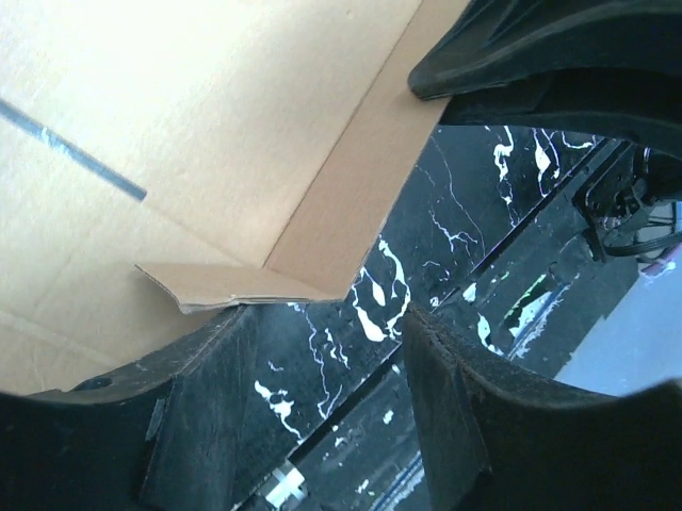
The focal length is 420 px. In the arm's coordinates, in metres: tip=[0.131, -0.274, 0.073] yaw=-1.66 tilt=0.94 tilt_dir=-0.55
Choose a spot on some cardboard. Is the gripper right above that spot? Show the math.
Cardboard: at (257, 130)
Where the gripper would land: (324, 310)
Gap right in the image ≈ -0.005 m
Gap up in the image ≈ 0.074 m
Image right, in the arm's axes = (cos(yaw), sin(yaw)) = (cos(-1.66), sin(-1.66)) = (-0.089, -0.996)
Image up, in the arm's axes = (-sin(yaw), cos(yaw)) = (0.996, -0.089)
Move = gap right × image right + gap up × image up = -0.005 × (-0.089, -0.996) + 0.074 × (0.996, -0.089) = (0.074, -0.002) m
New position = tip + move = (0.131, -0.274) + (0.074, -0.002) = (0.205, -0.276) m
Distance to move = √(0.074² + (-0.002)²) = 0.074 m
Lined up (within 0.02 m)? 0.074 ≥ 0.02, so no
